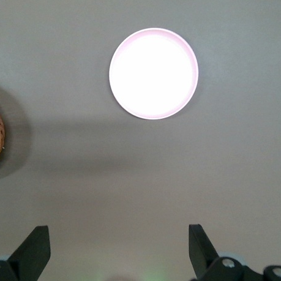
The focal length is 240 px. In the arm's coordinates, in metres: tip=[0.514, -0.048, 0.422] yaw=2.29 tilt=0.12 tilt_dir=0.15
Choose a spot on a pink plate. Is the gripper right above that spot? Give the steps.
Pink plate: at (154, 73)
Spot straight below the gripper: (139, 130)
Gap right in the image ≈ 0.033 m
Gap up in the image ≈ 0.132 m
Image right, in the arm's axes = (cos(yaw), sin(yaw)) = (cos(2.29), sin(2.29)) = (-0.659, 0.752)
Image up, in the arm's axes = (-sin(yaw), cos(yaw)) = (-0.752, -0.659)
Move = gap right · image right + gap up · image up = 0.033 · (-0.659, 0.752) + 0.132 · (-0.752, -0.659) = (-0.121, -0.062) m
Target = tip + move = (0.514, -0.048) + (-0.121, -0.062) = (0.393, -0.110) m
Distance to move = √((-0.121)² + (-0.062)²) = 0.136 m
Lined up (within 0.02 m)? 0.136 ≥ 0.02, so no
